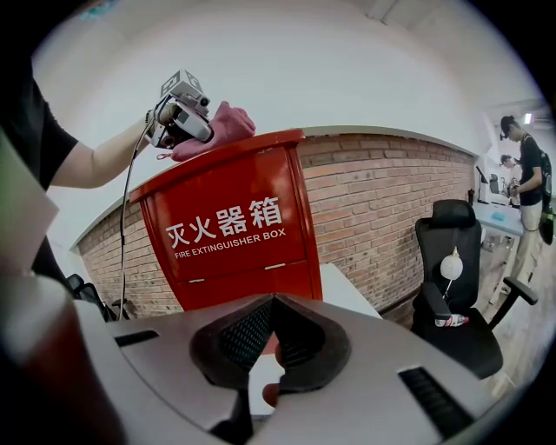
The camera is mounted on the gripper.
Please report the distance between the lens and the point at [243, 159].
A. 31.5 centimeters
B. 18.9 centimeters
B
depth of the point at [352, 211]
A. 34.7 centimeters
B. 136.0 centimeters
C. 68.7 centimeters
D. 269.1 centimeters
C
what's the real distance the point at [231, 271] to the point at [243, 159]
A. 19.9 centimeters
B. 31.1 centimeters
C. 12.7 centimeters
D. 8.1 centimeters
A
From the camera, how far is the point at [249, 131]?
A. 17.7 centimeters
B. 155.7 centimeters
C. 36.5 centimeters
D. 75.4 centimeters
A
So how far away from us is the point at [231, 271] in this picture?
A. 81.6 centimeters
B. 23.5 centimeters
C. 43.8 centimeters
B
